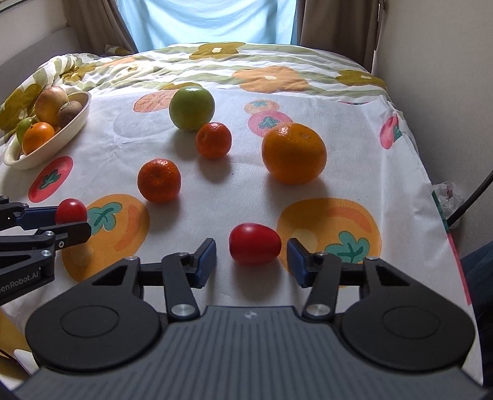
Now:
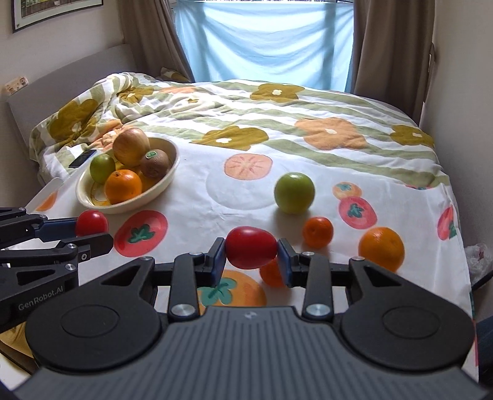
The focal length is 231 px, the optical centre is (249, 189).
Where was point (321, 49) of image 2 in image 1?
[264, 6]
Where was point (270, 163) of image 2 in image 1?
hidden
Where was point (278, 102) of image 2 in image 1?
[217, 58]
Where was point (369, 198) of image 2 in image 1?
[288, 111]
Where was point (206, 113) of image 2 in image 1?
[145, 78]
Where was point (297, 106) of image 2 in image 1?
[236, 60]
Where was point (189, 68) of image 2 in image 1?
[132, 41]
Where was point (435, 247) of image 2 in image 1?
[378, 157]
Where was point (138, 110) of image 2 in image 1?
[81, 87]
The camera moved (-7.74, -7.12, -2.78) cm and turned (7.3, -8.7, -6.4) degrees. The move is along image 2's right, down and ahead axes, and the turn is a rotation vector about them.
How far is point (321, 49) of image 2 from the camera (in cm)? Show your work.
In image 1: (264, 6)
Lens distortion: too large to triangulate
Depth ~ 127.5 cm
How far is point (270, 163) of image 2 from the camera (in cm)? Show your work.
In image 1: hidden, so can't triangulate
Depth ~ 39.2 cm
